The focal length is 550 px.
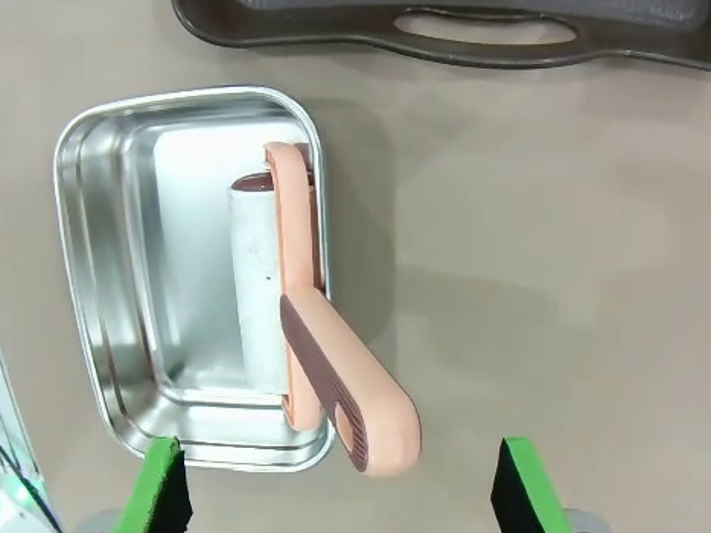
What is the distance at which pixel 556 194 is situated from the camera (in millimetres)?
268

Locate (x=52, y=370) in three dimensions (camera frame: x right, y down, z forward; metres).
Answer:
(-0.204, 0.067, 0.327)

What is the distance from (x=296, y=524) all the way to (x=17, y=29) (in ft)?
1.20

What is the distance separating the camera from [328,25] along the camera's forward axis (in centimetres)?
23.6

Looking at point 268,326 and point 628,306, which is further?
point 628,306

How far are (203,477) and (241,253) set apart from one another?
181 mm

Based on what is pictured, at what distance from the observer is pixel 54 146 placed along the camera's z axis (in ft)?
0.93

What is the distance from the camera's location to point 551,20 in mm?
242

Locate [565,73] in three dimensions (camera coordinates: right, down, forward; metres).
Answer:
(0.103, -0.097, 0.250)

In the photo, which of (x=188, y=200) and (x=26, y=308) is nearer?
(x=188, y=200)

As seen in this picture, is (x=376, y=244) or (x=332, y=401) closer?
(x=332, y=401)

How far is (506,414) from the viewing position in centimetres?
30.6

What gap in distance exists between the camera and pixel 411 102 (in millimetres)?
262

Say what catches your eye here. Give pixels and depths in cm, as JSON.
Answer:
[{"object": "white roller", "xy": [255, 273], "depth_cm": 24.7}, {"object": "steel pan", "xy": [78, 241], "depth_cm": 24.4}, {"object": "pink handle", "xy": [337, 395], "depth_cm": 15.1}]

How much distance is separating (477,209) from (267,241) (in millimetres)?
107

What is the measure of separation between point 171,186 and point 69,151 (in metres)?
0.07

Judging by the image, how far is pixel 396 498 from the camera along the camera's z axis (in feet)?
1.09

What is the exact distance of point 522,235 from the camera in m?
0.28
